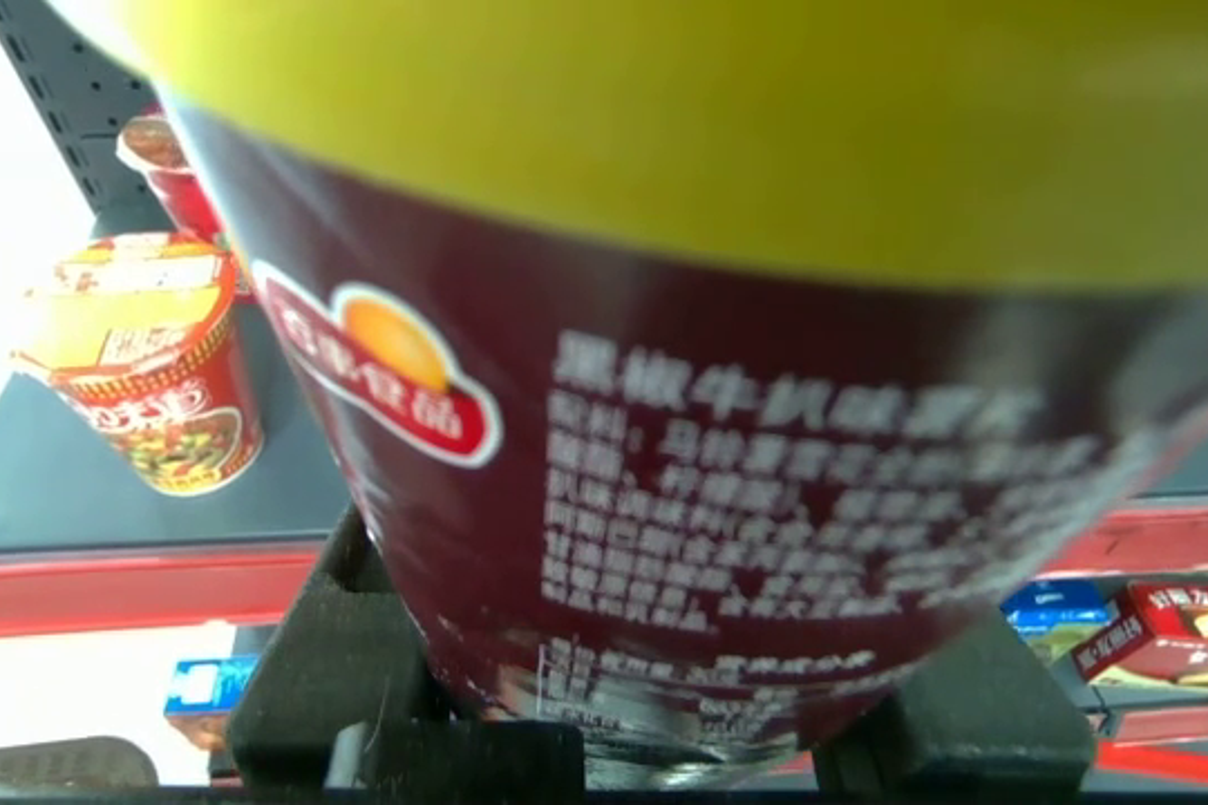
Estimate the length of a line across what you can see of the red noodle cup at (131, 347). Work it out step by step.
Real size ≈ 11.3 cm
Endpoints: (114, 237), (153, 486)
Apparent size = sqrt((153 - 114)^2 + (486 - 237)^2) = 252 px
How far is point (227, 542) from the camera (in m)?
0.348
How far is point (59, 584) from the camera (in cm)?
34.3
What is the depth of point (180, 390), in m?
0.302
